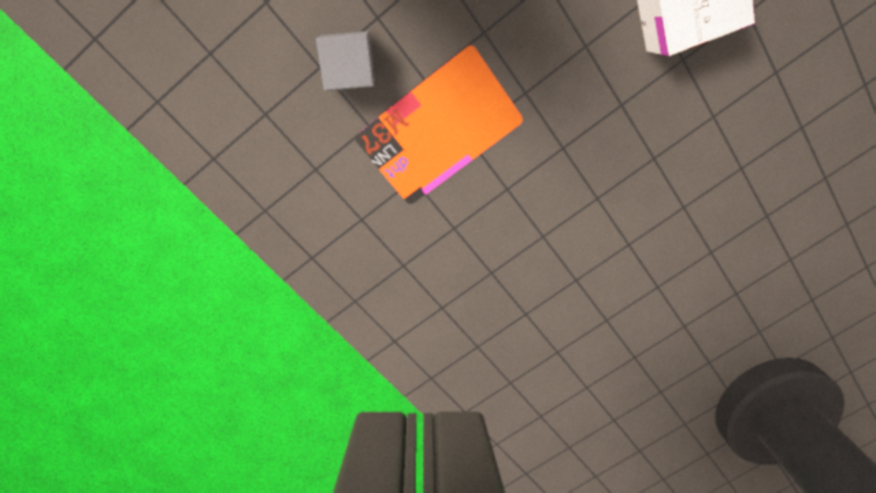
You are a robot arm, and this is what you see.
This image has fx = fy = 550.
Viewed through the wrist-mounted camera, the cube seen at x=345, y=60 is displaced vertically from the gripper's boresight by 29mm up.
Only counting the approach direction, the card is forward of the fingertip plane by 259mm.
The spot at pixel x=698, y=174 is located 322mm from the end effector's fingertips.
